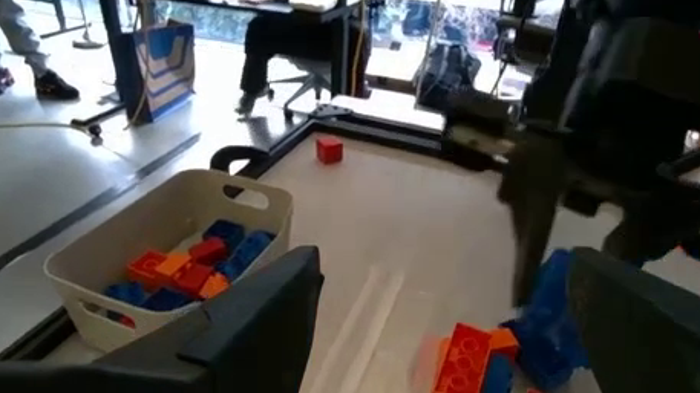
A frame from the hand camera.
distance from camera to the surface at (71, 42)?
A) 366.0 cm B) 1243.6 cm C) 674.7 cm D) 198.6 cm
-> A)
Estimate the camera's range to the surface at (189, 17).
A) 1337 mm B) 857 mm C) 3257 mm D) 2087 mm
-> C)
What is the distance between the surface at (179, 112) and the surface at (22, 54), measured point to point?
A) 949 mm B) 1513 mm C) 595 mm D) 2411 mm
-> A)
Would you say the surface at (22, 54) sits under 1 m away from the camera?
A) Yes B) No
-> B)
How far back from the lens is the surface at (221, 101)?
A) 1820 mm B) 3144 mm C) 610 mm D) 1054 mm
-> B)
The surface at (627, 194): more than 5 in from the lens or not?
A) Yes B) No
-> A)
